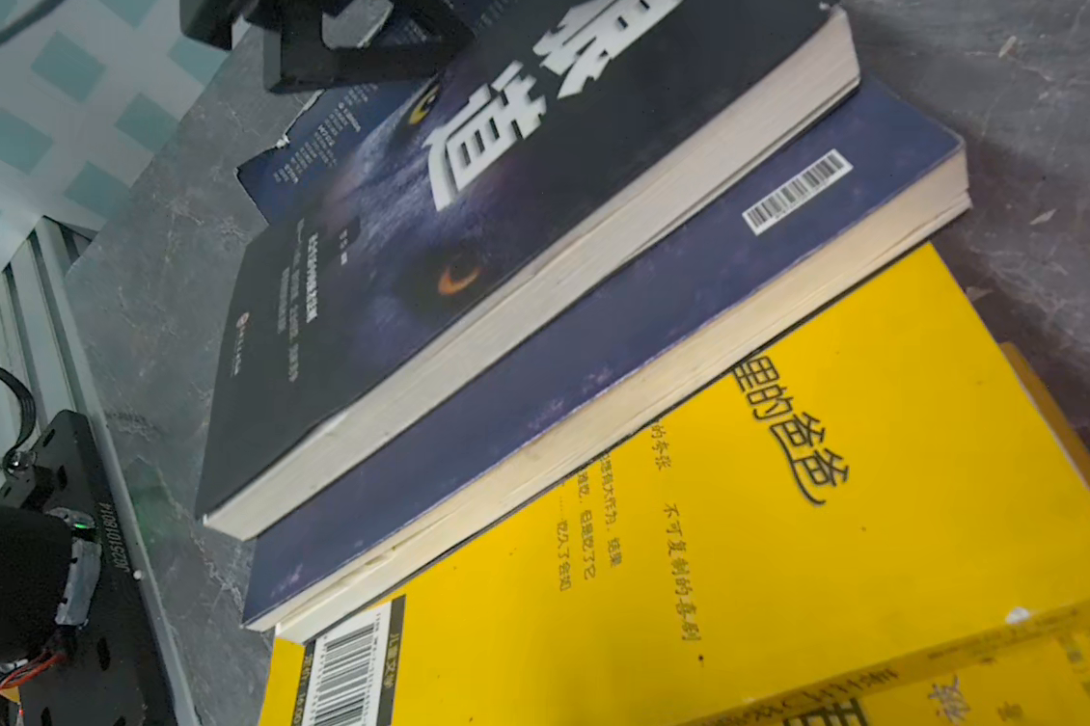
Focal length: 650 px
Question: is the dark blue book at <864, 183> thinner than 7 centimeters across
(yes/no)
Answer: Yes

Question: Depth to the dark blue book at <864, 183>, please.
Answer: It's 14.2 centimeters away.

